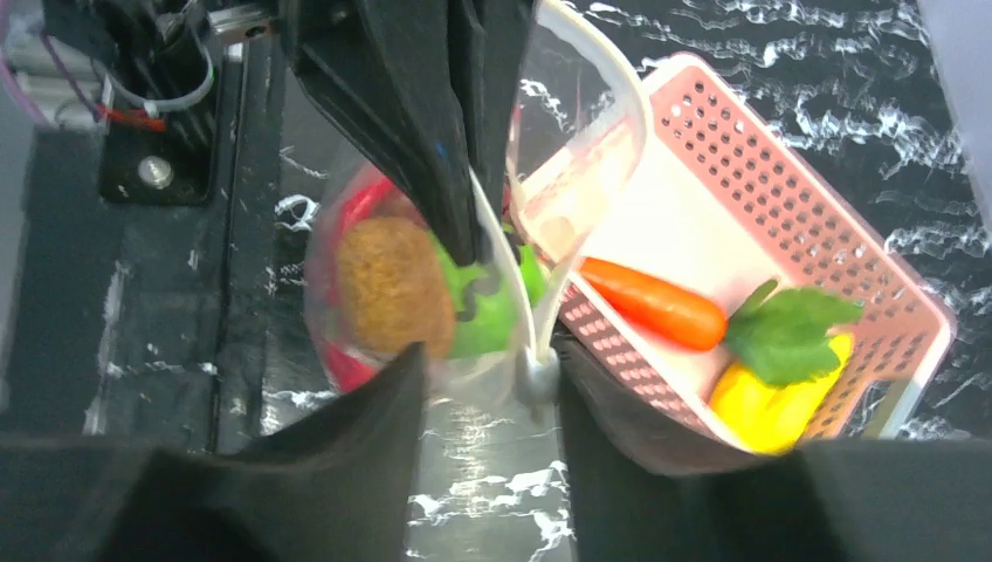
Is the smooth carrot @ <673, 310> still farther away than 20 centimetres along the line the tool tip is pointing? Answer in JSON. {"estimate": false}
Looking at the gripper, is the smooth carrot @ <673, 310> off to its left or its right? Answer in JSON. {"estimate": "right"}
